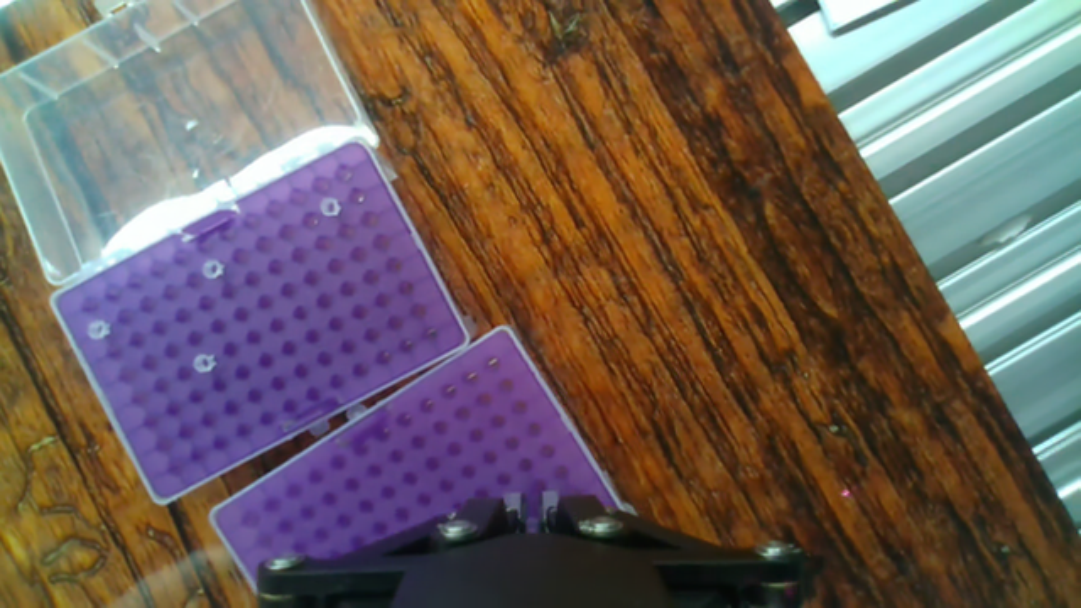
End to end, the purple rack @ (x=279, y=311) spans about 12 cm.
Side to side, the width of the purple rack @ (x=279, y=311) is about 8 cm.
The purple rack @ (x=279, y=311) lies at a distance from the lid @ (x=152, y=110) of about 11 cm.
